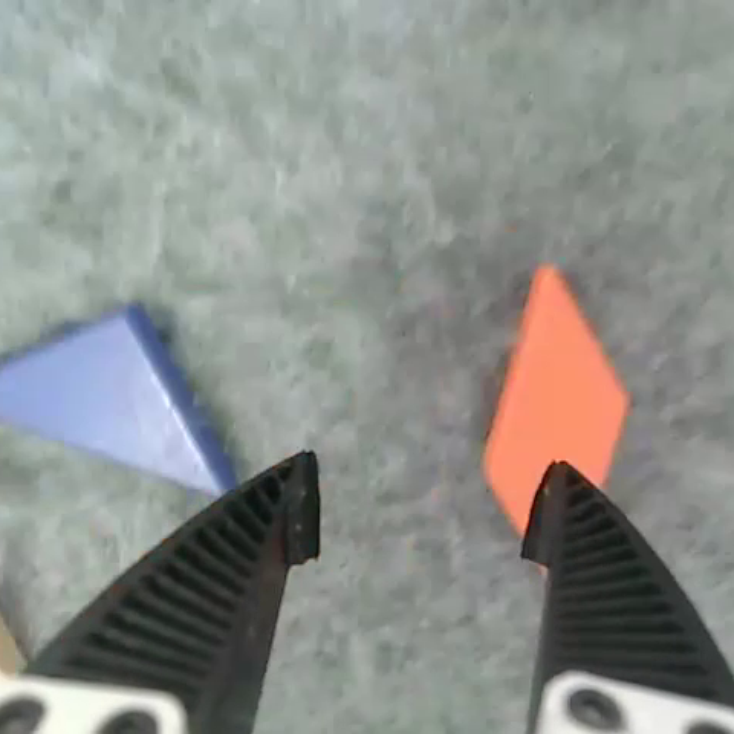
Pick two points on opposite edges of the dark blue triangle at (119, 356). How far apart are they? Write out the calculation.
True size ~ 3.3 cm
Opposite edges: (87, 449), (137, 306)
Size in the image = sqrt((137 - 87)**2 + (449 - 306)**2) = 151 px
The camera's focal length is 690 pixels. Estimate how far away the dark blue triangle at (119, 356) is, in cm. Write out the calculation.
Distance from the camera = focal length * true size / size in the image = 690 * 3.3 / 151 = 15.1 cm
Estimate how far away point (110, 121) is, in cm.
14.8
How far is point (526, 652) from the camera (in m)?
0.168
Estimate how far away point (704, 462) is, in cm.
16.3
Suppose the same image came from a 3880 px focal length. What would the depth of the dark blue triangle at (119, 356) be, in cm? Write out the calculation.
Distance from the camera = focal length * true size / size in the image = 3880 * 3.3 / 151 = 84.8 cm
